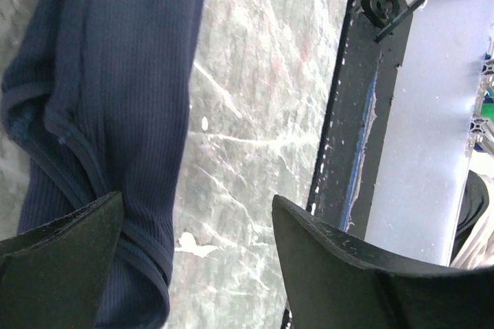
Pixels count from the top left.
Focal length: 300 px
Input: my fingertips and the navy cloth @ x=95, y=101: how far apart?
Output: approx. 6.8 cm
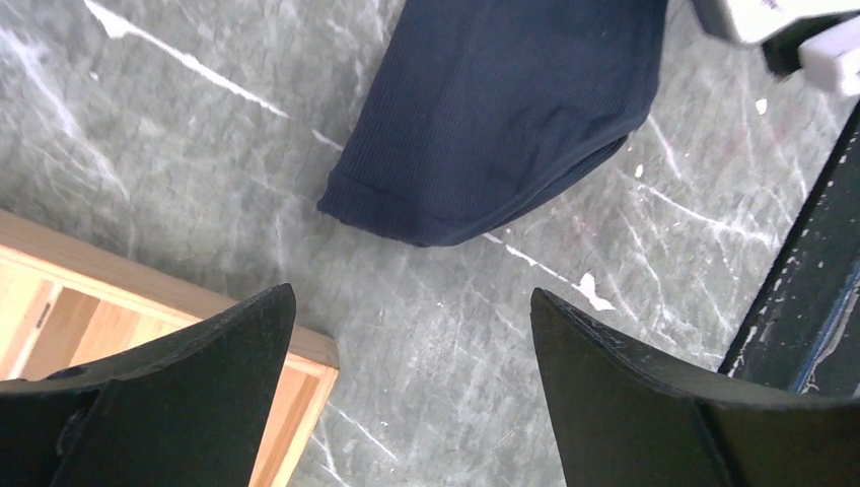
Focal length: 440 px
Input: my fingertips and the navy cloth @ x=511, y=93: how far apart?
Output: approx. 15.3 cm
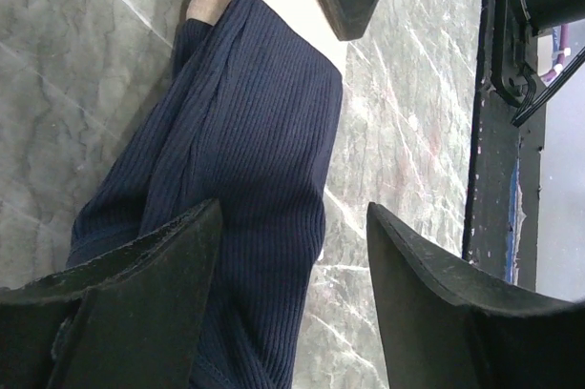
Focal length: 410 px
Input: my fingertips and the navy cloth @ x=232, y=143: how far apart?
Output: approx. 3.2 cm
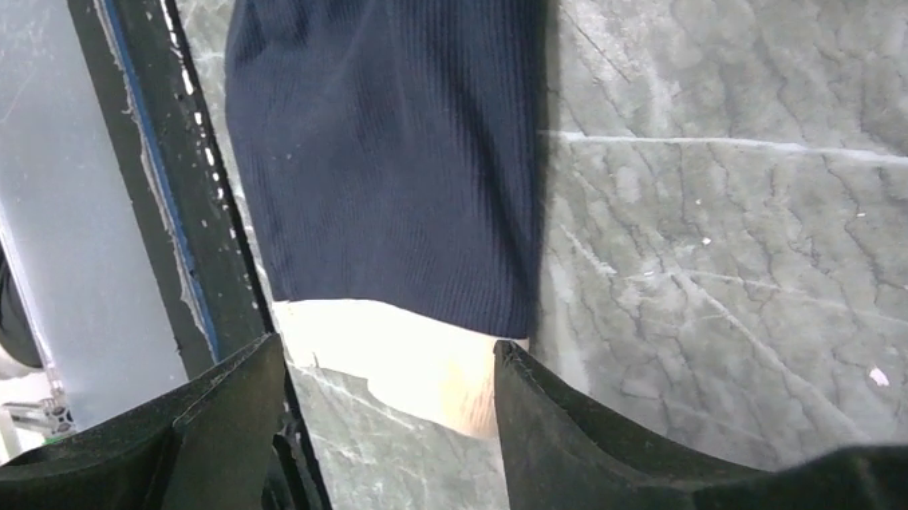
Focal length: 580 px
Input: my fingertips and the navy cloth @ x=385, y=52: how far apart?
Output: approx. 10.5 cm
